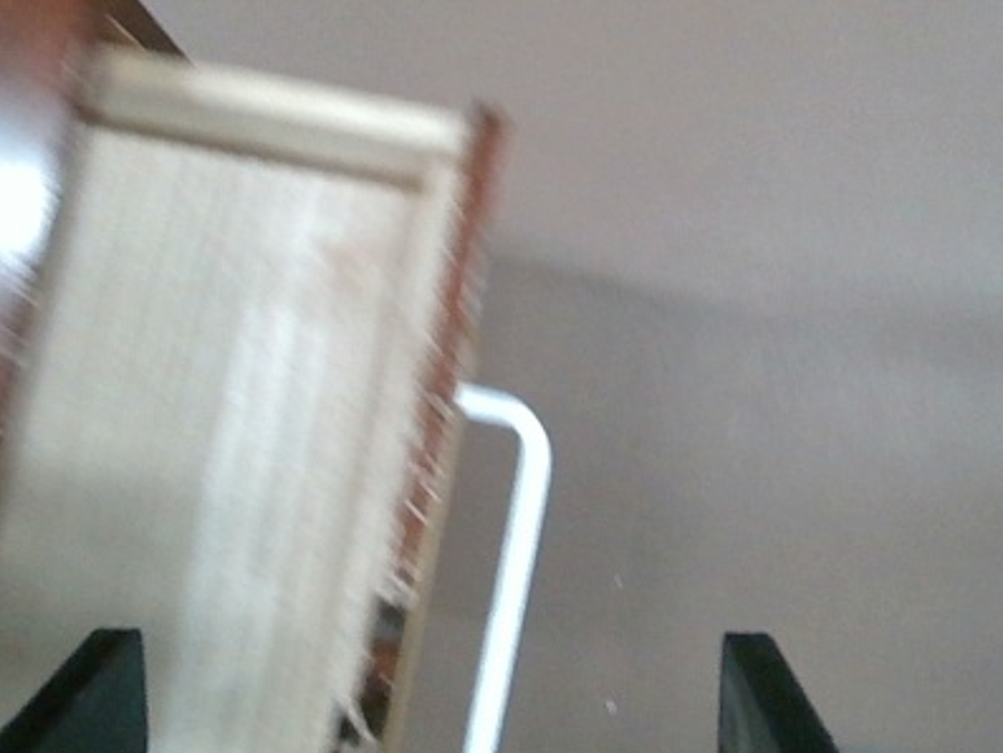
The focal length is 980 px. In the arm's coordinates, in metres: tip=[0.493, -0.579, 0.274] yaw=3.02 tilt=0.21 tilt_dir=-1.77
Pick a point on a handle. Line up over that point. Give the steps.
Handle: pixel (509, 632)
Where the gripper would land: (463, 528)
Error right in the picture: about 0.020 m
Error up in the picture: about -0.047 m
Picture right, in the arm's axes = (cos(yaw), sin(yaw)) = (cos(3.02), sin(3.02)) = (-0.993, 0.121)
Picture up, in the arm's axes = (-sin(yaw), cos(yaw)) = (-0.121, -0.993)
Move = error right * picture right + error up * picture up = 0.020 * (-0.993, 0.121) + (-0.047) * (-0.121, -0.993) = (-0.014, 0.049) m
Target = tip + move = (0.493, -0.579) + (-0.014, 0.049) = (0.479, -0.530) m
Distance to move = sqrt((-0.014)^2 + 0.049^2) = 0.051 m
Lined up to begin with (within 0.02 m)? 0.051 >= 0.02, so no
